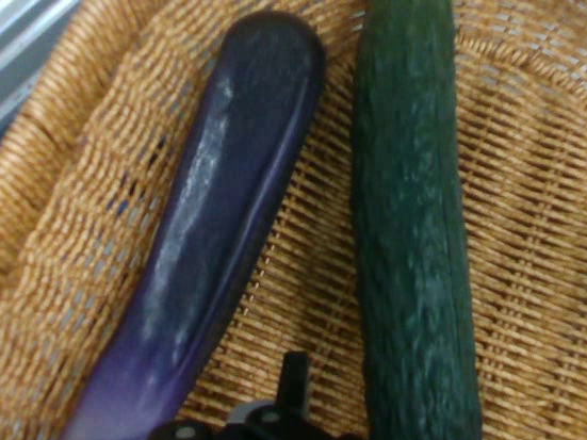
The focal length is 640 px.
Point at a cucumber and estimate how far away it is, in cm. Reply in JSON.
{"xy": [410, 256], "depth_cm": 19.6}
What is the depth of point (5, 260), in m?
0.19
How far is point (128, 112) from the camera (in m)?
0.22
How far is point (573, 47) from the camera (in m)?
0.26
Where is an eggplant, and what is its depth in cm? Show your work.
Position in the image: (218, 246)
Opposite edges: (150, 256), (241, 294)
Size in pixels = sqrt((241 - 150)^2 + (294 - 256)^2) = 99 px
Real size: about 3.3 cm
Distance = focal length * real size / size in pixels = 640 * 3.3 / 99 = 21.3 cm
